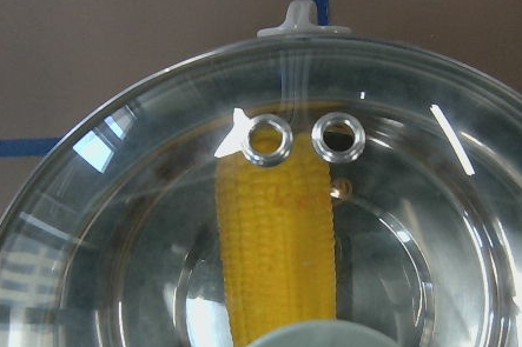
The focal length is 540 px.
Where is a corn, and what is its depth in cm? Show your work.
Position in the image: (276, 208)
Opposite edges: (220, 247), (333, 238)
Span in the image = sqrt((333 - 220)^2 + (247 - 238)^2) = 113 px
Real span: about 4.9 cm
Distance from the camera = focal length * real span / span in the image = 540 * 4.9 / 113 = 23.4 cm
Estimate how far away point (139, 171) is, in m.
0.20
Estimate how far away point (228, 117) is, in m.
0.20
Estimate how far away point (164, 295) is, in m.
0.27
